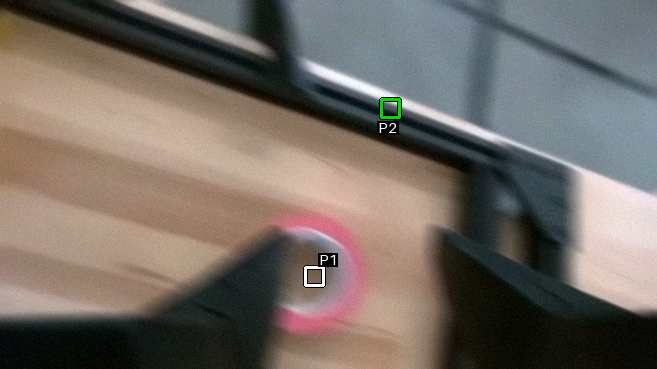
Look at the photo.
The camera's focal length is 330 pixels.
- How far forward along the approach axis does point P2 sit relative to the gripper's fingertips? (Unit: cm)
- 12.5 centimetres
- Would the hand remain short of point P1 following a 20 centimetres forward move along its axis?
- No
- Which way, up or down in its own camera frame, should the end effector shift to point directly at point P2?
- Up
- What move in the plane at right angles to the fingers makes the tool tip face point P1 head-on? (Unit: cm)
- 2.3 centimetres to the left, 6.1 centimetres down
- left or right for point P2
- Right
